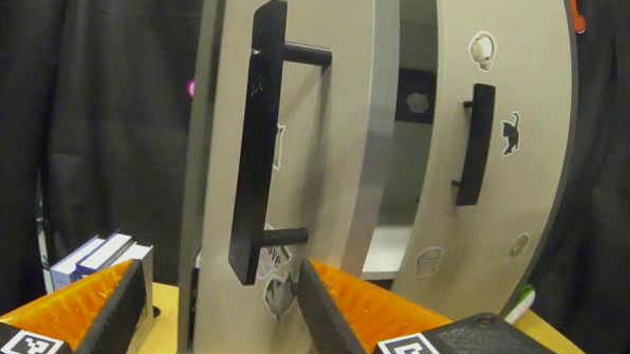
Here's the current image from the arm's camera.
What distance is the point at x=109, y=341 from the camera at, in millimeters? approx. 84 mm
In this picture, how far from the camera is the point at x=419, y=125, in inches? approx. 25.9 in
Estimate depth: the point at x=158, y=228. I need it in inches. approx. 28.3 in
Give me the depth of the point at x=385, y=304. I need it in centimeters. approx. 11.7 cm
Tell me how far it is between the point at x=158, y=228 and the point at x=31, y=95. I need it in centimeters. approx. 44.2 cm
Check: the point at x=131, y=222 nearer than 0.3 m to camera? no
